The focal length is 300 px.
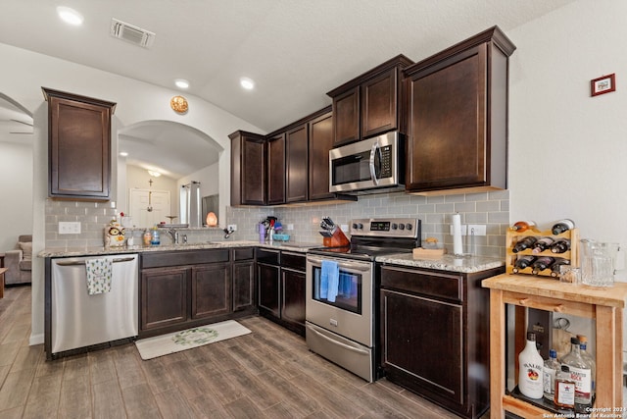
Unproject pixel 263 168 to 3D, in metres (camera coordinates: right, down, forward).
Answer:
(-0.72, -0.58, 4.26)

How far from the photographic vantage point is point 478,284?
1854mm

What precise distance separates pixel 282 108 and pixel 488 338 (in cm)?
325

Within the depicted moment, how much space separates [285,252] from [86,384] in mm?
1918

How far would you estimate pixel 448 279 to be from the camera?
5.98 ft

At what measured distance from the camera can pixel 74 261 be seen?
2.68 m

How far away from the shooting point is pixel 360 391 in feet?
6.93

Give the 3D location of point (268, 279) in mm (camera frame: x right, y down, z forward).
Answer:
(-531, 828, 3578)

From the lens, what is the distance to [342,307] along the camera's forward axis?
2.46m

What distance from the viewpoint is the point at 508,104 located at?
84.9 inches

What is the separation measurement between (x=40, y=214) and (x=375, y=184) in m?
3.31

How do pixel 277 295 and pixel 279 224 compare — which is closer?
pixel 277 295

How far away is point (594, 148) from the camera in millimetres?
1799

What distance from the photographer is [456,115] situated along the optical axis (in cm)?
210

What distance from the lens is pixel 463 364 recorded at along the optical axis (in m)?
1.76

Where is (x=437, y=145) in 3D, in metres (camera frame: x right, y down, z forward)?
(0.91, -0.47, 2.21)

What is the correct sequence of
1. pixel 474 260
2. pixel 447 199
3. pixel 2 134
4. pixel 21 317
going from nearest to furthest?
pixel 474 260
pixel 447 199
pixel 21 317
pixel 2 134

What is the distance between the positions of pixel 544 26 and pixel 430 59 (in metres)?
0.71

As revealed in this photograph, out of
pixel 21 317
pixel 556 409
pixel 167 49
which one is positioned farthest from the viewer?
pixel 21 317

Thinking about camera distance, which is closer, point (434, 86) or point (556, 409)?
point (556, 409)

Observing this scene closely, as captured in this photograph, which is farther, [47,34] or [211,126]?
[211,126]

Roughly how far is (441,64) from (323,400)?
2.47 metres

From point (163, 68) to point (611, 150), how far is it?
3940 mm
